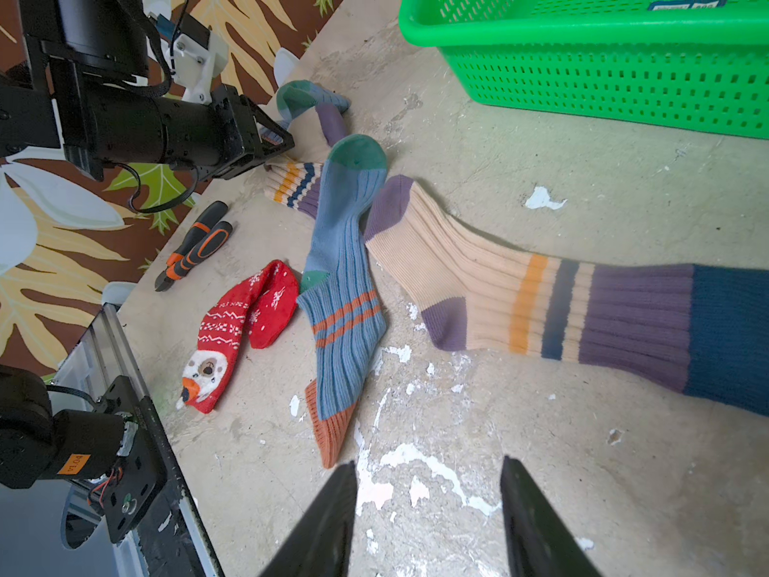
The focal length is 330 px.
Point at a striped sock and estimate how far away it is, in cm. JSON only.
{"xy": [340, 303], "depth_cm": 30.5}
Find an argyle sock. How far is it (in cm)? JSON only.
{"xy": [687, 324], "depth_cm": 18.8}
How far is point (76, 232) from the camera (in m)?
0.511
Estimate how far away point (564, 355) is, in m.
0.212
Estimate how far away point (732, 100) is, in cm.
19.3
